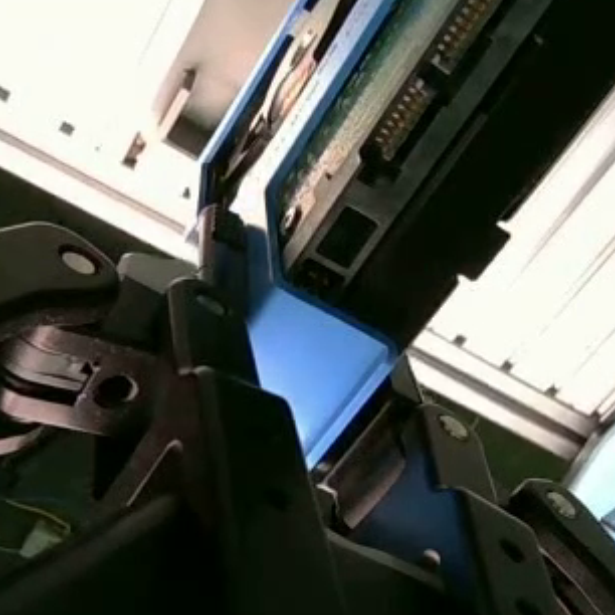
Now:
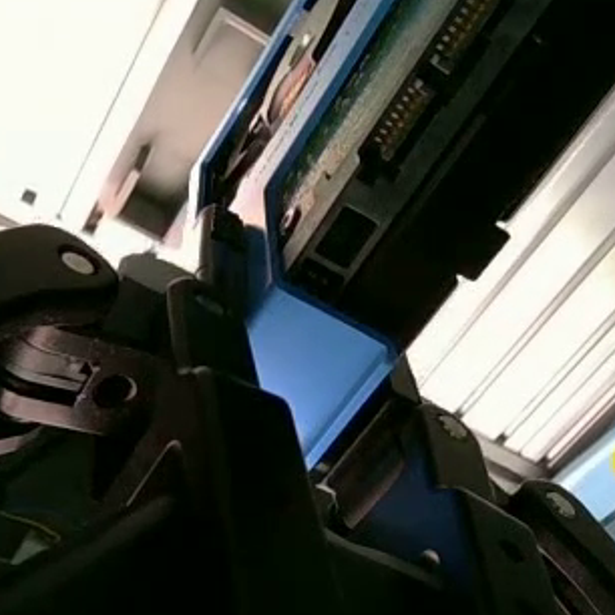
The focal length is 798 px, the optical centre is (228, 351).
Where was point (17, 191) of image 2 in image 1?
[54, 123]
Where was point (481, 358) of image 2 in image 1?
[534, 304]
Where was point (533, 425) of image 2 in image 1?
[587, 375]
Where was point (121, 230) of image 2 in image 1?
[167, 156]
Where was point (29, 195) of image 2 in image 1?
[66, 128]
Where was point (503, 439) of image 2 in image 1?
[554, 391]
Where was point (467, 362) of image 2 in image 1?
[519, 308]
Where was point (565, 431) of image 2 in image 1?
out of view
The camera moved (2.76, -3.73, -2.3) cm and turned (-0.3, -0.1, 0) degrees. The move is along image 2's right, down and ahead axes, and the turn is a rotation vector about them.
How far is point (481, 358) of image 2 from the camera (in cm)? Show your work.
Match in image 1: (534, 304)
Lens distortion: small
With the camera's turn undone = (534, 304) rotated by (0.3, 0.1, 0) degrees = (536, 300)
Disparity in y = 300 − 358 = -58 px
Pixels from centre = 300 − 351 = -51 px
Depth = (focal length × move down − pixels from centre × move ahead) / disparity = (798 × (-3.73) − (-51) × (-2.3)) / (-58) = (-2976.54 − 117.3) / (-58) = -3093.84 / (-58) = 53.3 cm
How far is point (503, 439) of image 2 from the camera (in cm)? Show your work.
Match in image 1: (554, 391)
Lens distortion: small
With the camera's turn undone = (554, 391) rotated by (0.3, 0.1, 0) degrees = (556, 387)
Disparity in x = 556 − 503 = 53 px
Pixels from centre = 556 − 228 = 328 px
Depth = (focal length × move right − pixels from centre × move ahead) / disparity = (798 × 2.76 − 328 × (-2.3)) / 53 = (2202.48 − (-754.4)) / 53 = 2956.88 / 53 = 55.8 cm
